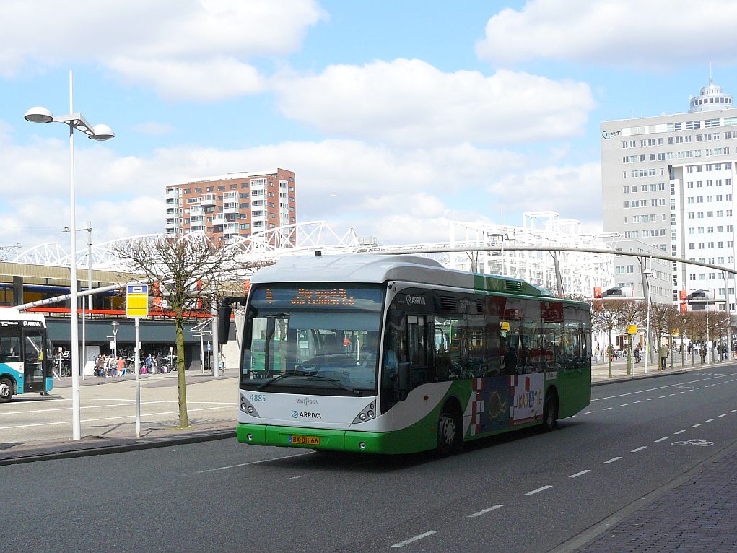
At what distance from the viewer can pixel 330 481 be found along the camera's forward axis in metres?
12.4

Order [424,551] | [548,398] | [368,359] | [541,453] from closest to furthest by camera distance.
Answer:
1. [424,551]
2. [368,359]
3. [541,453]
4. [548,398]

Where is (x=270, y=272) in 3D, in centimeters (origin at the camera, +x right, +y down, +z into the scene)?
(-146, -6, 1416)

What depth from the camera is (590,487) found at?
11.8 metres

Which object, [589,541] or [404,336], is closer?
[589,541]

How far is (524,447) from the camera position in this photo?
16.8 meters

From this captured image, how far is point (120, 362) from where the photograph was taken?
63.6 meters

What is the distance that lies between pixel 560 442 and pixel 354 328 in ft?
20.5

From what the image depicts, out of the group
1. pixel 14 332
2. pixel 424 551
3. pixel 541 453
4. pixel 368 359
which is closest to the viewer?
pixel 424 551

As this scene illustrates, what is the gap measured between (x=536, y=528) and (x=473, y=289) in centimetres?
748

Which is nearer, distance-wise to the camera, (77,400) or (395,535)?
(395,535)

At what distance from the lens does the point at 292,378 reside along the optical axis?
13391mm

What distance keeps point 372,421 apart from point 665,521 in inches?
189

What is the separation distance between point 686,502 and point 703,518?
0.98m

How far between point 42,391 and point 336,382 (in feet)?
82.7

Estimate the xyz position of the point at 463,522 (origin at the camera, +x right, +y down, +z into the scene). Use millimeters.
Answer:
(933, 2424, 9398)

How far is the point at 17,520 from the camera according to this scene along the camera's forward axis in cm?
940

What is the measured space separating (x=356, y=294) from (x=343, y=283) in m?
0.28

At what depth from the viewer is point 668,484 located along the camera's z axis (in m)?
11.5

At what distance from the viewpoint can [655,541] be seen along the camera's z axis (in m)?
8.06

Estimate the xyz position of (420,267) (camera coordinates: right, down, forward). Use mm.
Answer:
(783, -135, 14359)

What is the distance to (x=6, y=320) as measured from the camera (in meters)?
33.9
